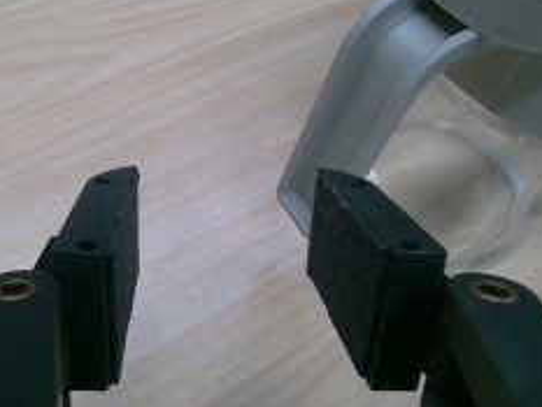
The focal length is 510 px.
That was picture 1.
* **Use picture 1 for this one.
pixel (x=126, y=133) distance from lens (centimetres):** 20.0
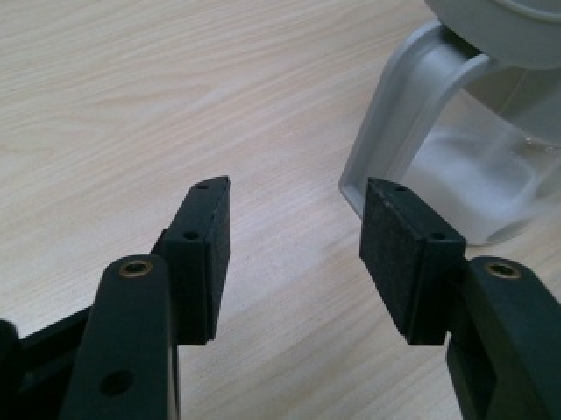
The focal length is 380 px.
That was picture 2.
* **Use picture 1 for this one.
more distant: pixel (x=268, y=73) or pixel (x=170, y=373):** pixel (x=268, y=73)
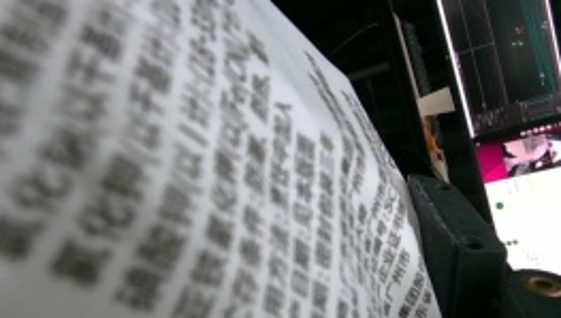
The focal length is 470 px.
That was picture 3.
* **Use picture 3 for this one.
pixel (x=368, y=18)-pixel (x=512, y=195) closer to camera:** pixel (x=368, y=18)
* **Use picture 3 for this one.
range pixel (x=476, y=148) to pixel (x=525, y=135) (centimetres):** 27.5
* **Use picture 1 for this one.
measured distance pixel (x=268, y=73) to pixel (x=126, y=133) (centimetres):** 7.8
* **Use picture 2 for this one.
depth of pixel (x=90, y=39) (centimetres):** 25.2
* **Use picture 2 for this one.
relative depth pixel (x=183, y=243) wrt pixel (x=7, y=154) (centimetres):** -11.3
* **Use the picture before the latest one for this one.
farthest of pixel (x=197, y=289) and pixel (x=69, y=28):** pixel (x=69, y=28)
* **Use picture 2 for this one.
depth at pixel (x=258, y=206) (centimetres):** 18.2
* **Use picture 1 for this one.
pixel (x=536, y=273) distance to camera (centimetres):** 20.1
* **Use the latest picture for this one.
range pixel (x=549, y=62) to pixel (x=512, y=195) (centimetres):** 75.8
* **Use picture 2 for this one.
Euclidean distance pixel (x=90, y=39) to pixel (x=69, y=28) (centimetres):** 2.1
